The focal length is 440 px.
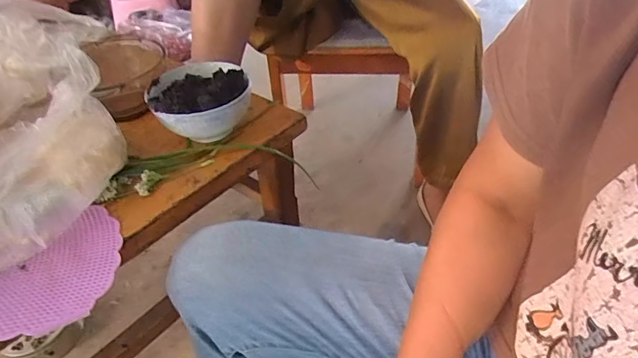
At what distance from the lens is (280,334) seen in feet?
1.42

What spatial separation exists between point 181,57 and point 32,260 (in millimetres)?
1578

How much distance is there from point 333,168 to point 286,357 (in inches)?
32.20

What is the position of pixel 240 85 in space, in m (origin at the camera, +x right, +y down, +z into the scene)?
(-0.094, -0.113, 0.533)

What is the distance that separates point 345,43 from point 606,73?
2.385 ft

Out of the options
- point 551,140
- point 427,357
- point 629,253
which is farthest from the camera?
point 427,357

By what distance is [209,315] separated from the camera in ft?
1.39

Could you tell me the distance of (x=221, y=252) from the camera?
0.43 metres

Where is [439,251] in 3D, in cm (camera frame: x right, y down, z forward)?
(10.4, 6.3, 38.0)

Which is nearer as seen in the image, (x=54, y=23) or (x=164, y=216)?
(x=164, y=216)

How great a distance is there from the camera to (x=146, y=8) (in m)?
1.95

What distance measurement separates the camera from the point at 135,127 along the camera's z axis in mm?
587

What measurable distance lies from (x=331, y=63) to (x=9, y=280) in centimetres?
72.5

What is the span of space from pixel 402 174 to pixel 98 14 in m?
1.67

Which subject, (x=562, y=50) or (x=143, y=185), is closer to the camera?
(x=562, y=50)

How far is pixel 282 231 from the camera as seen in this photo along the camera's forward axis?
18.12 inches

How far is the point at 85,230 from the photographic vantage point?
1.436 feet

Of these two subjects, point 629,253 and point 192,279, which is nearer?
point 629,253

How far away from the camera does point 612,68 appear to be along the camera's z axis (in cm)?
21.2

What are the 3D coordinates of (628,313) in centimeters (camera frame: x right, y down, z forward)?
(14.7, 6.4, 21.0)

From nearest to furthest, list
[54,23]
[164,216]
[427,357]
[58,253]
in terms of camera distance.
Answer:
[427,357], [58,253], [164,216], [54,23]

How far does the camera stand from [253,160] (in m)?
0.53

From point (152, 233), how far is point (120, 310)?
0.58 metres
